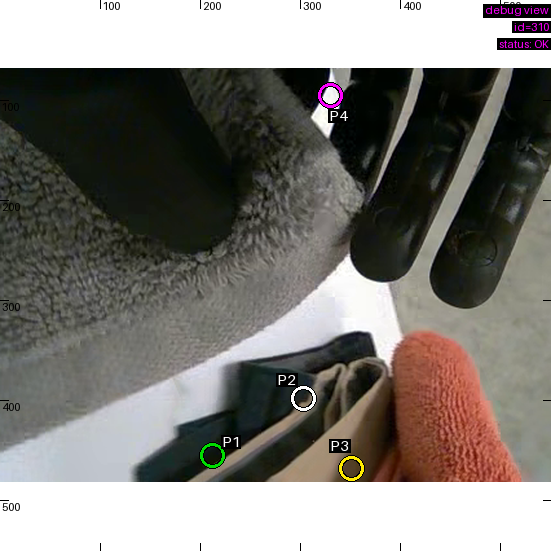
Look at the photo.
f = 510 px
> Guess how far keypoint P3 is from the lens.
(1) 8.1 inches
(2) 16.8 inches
(1)
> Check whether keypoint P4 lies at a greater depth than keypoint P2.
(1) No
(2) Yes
(2)
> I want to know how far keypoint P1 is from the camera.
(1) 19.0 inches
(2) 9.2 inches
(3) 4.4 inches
(2)
